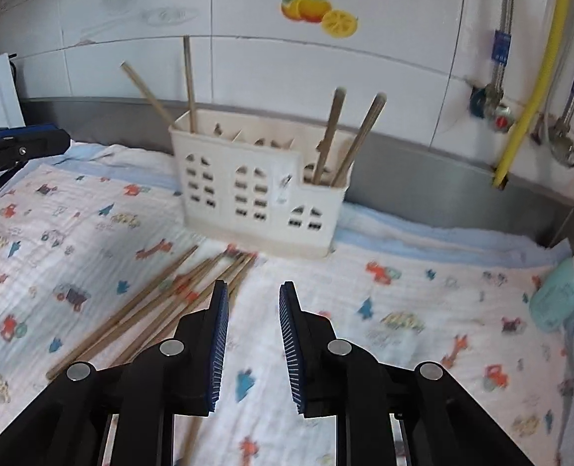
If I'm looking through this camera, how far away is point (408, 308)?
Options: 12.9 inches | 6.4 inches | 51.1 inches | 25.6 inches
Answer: 12.9 inches
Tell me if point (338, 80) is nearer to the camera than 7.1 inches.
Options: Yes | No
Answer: No
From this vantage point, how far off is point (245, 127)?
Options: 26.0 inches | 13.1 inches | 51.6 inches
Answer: 13.1 inches
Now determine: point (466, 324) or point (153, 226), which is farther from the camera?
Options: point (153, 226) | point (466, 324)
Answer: point (153, 226)
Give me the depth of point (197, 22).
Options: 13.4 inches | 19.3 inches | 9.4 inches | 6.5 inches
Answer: 13.4 inches
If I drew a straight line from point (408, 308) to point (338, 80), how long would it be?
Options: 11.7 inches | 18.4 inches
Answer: 11.7 inches
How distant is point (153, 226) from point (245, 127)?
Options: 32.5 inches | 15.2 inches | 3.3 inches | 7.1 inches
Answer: 7.1 inches
